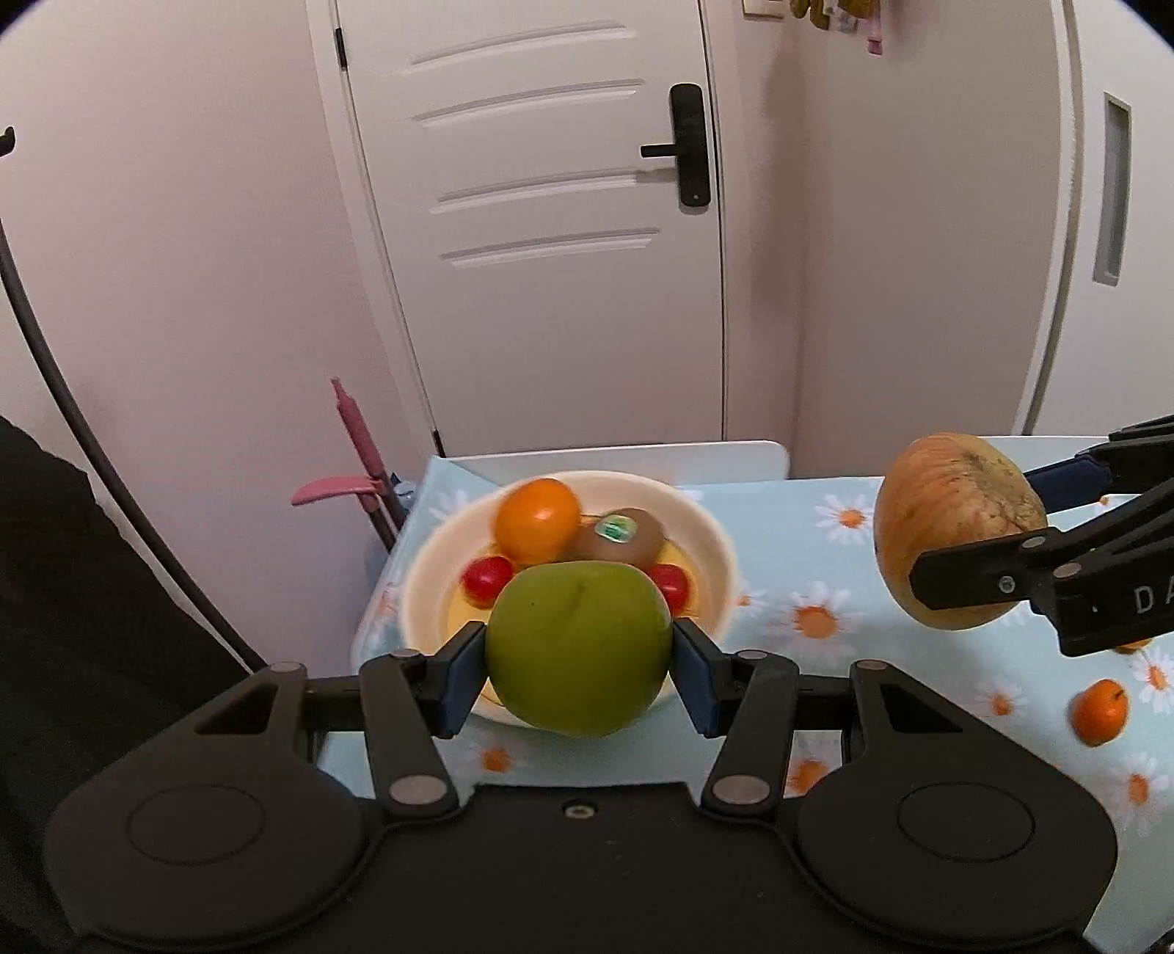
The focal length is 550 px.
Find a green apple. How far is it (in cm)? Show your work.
Location: (580, 637)
Opposite edges: (486, 648), (670, 648)
Size in the image = 670 − 486 = 184 px
Actual size ≈ 4.5 cm
Distance = focal length × actual size ÷ size in the image = 550 × 4.5 ÷ 184 = 13.5 cm
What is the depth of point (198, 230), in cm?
60.2
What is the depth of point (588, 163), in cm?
99.1
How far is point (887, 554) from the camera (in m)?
0.17
